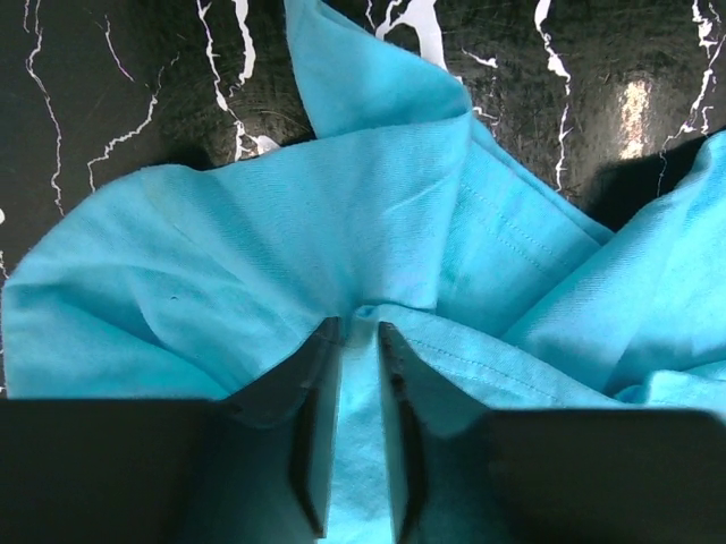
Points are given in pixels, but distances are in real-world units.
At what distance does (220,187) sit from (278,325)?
0.170 ft

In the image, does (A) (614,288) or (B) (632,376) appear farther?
(B) (632,376)

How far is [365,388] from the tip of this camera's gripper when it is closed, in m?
0.024

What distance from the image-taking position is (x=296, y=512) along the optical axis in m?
0.067

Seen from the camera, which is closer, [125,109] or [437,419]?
[437,419]

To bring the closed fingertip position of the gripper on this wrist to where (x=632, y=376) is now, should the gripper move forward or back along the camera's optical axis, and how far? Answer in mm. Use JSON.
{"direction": "forward", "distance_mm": 27}

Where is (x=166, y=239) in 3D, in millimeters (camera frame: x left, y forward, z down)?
(65, 144, -12)

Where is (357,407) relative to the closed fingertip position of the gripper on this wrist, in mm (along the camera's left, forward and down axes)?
(1, 15, 29)

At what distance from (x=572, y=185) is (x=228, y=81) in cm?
11.6

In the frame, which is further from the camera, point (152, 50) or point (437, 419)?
point (152, 50)

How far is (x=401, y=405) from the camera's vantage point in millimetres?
83

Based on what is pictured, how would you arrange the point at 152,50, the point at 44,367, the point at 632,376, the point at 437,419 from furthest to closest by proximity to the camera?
the point at 632,376
the point at 44,367
the point at 152,50
the point at 437,419

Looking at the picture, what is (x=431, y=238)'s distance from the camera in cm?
14.0

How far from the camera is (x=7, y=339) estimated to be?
15.0 centimetres

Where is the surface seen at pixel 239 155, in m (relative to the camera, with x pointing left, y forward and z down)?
(0.040, 0.142, -0.039)

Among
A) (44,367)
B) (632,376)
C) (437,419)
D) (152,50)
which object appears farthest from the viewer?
(632,376)

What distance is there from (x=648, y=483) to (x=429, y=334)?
0.394 ft

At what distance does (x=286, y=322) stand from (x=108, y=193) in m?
0.071

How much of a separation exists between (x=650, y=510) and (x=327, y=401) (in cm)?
8.3

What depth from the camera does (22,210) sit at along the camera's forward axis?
14.8 cm

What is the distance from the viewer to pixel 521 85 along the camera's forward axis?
0.135 meters

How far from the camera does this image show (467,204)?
145mm

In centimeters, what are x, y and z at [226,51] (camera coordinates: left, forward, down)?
(4.1, 12.9, -6.6)

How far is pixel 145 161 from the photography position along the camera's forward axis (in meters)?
0.142

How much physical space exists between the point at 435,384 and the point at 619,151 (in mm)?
108

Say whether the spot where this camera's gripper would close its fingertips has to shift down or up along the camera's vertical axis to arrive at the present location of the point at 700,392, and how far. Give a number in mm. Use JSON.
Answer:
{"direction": "down", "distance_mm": 26}

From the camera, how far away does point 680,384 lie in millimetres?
170
